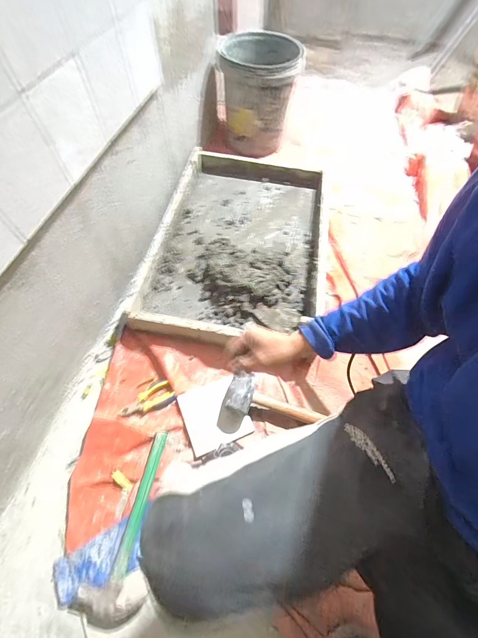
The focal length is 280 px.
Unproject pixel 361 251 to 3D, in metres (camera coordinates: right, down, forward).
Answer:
(0.438, -0.240, 0.998)

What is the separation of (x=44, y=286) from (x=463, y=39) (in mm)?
1956

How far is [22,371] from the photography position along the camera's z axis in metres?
0.548

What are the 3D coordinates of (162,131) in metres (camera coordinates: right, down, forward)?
(-0.235, -0.580, 0.869)

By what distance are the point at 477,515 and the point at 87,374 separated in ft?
2.613

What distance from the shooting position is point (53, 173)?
496 mm

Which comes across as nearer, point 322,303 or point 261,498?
point 261,498

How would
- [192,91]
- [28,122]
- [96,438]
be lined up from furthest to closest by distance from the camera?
[192,91] → [96,438] → [28,122]

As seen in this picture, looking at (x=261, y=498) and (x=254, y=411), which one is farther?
(x=254, y=411)

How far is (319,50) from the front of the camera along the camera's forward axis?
169.1cm

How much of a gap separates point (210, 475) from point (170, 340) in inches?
20.68

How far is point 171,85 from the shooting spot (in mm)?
869

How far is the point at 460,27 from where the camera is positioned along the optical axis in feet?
4.167

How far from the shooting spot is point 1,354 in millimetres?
500

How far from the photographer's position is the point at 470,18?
48.05 inches

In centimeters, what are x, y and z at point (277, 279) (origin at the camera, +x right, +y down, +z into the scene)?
(11.9, -12.0, 85.7)

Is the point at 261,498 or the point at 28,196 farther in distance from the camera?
the point at 28,196

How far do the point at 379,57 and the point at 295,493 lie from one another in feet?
7.548

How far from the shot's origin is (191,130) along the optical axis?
1062mm

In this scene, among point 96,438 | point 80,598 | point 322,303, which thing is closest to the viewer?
point 80,598

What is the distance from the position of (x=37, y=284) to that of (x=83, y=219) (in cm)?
17.7

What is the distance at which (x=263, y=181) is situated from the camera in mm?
1115

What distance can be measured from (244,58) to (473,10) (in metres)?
1.032
